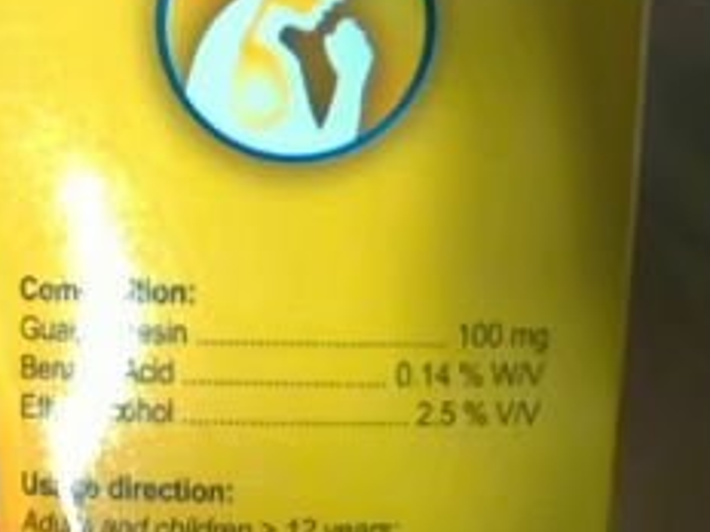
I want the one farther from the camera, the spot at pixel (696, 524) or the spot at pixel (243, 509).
the spot at pixel (696, 524)

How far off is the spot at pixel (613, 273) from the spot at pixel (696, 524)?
11.7 in

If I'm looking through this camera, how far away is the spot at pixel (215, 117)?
2.3 in

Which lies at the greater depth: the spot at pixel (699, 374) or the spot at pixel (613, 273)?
the spot at pixel (699, 374)

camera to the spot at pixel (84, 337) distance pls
2.3 in

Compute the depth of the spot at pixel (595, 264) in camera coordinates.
2.4 in

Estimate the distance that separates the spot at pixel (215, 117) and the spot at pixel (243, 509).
0.9 in

